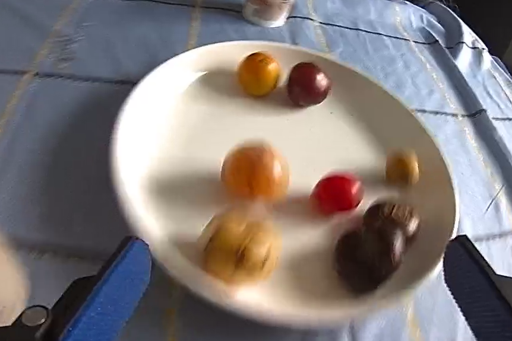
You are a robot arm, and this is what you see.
Question: Looking at the picture, what's the actual width of the red tomato at (335, 194)?
Answer: 0.036 m

Question: Which object has the greater depth, the red tomato at (335, 194) or the white plate?
Answer: The white plate

Question: Before I do anything, I need to know how wide the dark fruit at (309, 84) is.
Answer: 0.039 m

